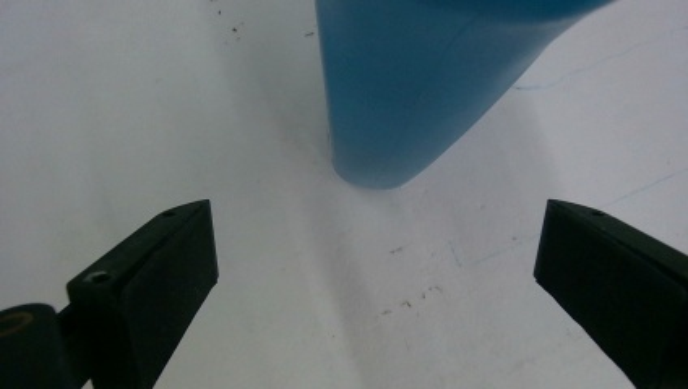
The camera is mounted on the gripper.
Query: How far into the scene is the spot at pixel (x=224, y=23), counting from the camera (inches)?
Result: 7.6 inches or so.
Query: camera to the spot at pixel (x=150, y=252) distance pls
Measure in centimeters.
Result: The camera is 6.9 centimeters from the spot at pixel (x=150, y=252).
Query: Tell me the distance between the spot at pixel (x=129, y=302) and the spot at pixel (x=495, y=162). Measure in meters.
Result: 0.178 meters or so.
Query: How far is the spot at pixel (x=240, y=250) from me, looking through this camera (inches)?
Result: Around 7.2 inches.
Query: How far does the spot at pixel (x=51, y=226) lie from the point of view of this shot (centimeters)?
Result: About 18.4 centimeters from the camera.
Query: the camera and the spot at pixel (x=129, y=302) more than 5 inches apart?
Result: no
